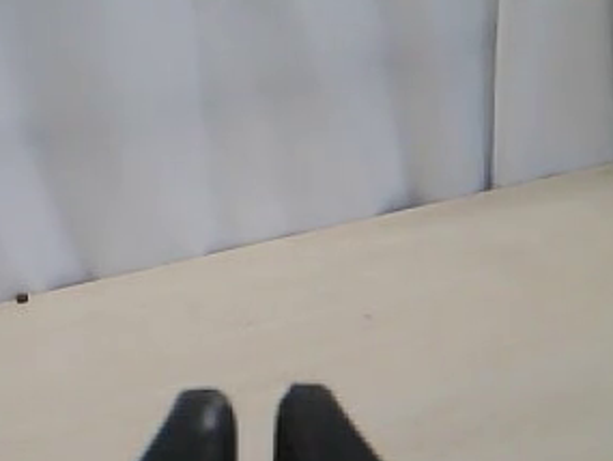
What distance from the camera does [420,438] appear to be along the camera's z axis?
0.528m

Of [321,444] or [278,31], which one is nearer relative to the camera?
[321,444]

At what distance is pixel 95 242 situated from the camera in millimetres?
716

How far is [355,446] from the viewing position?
0.101 m

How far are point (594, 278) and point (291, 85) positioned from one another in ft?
0.753

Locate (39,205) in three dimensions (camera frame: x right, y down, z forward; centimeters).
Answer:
(-17.7, -1.6, 69.2)

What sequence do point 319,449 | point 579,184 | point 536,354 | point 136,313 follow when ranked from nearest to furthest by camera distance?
point 319,449 < point 536,354 < point 136,313 < point 579,184

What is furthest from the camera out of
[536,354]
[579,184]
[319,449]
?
[579,184]

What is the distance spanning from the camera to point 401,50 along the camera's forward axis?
730 millimetres

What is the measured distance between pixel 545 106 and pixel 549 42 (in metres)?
0.048

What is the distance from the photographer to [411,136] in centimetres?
76.1

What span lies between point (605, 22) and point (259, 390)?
379 millimetres

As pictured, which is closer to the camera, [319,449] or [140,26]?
[319,449]

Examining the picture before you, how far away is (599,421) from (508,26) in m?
0.314

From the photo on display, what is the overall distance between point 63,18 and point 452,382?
1.047ft

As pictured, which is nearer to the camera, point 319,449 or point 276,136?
point 319,449

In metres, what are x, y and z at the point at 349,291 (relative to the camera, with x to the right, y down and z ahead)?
(0.027, 0.039, 0.678)

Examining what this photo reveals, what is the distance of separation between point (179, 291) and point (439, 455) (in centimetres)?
24.5

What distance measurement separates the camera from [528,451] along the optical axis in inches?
20.14

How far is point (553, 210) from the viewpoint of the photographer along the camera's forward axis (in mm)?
758

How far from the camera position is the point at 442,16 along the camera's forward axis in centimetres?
72.8

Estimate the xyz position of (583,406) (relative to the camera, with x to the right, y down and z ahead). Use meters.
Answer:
(0.136, 0.087, 0.540)

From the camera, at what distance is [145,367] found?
615mm
